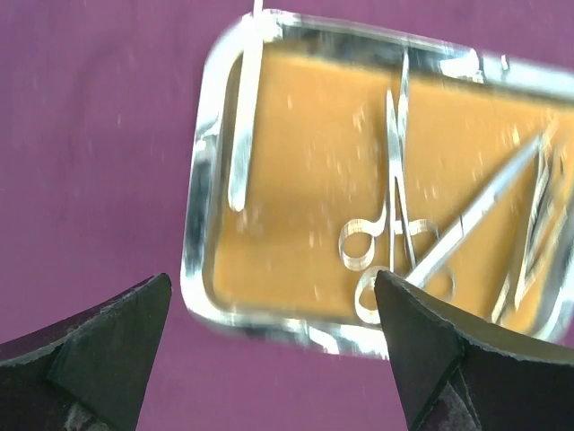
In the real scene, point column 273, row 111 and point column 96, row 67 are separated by 10.4 cm, point to point.
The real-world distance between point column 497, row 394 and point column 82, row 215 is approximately 22.5 cm.
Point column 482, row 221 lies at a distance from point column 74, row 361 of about 23.2 cm.
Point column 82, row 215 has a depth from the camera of 21.2 cm.
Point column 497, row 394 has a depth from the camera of 6.4 cm.
